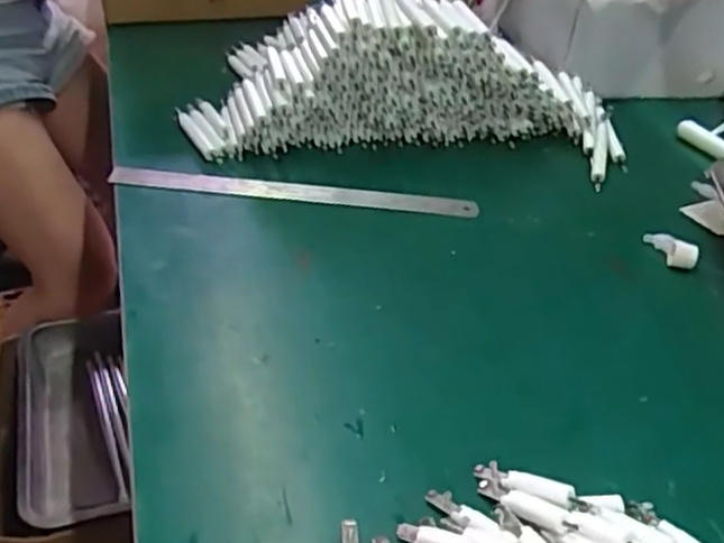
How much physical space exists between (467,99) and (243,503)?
0.489m

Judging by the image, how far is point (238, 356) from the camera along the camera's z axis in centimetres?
54.0

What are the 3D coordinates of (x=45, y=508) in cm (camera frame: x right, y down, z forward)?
(-37.3, 28.0, 91.5)

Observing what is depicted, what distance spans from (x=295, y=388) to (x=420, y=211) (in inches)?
9.69

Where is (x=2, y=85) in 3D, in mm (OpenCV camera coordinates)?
(-489, -253, 1058)

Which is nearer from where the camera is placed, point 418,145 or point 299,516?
point 299,516

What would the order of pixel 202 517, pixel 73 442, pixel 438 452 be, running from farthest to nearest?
pixel 73 442
pixel 438 452
pixel 202 517

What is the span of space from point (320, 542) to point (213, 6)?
0.837 m

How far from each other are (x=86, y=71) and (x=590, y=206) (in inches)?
35.85

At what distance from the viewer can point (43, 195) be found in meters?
1.099

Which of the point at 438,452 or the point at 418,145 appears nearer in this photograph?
the point at 438,452

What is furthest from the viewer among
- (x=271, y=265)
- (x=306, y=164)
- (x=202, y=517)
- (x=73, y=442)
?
(x=73, y=442)

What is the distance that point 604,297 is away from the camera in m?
0.627

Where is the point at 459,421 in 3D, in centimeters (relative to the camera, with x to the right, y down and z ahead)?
(6.2, 9.5, 49.3)

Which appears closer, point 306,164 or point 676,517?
point 676,517

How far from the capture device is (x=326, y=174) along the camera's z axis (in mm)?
736

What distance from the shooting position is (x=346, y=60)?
2.420 feet

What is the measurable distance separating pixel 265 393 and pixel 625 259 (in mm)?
344

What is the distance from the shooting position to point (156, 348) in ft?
1.784

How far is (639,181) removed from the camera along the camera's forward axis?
2.540 feet

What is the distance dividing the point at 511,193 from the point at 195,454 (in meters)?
0.400

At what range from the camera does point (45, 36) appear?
1.184m

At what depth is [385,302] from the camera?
0.592 metres
